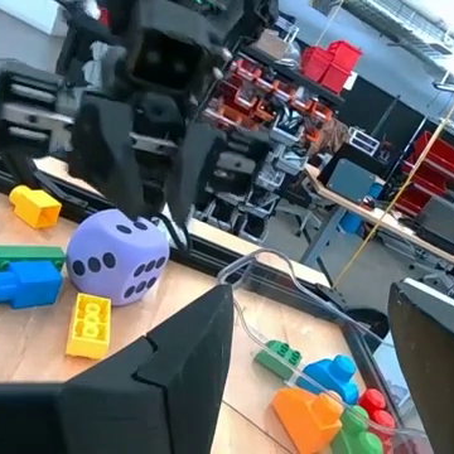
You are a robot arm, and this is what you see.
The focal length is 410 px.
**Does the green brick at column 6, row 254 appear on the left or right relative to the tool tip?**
left

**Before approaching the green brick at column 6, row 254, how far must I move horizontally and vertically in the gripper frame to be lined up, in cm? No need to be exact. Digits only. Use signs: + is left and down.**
+26, +10

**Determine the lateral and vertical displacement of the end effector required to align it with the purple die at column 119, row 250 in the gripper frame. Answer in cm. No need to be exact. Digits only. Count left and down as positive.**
+17, +11

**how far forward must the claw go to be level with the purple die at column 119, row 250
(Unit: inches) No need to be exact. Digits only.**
11

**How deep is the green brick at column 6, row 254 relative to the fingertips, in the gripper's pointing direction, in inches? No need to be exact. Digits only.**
10

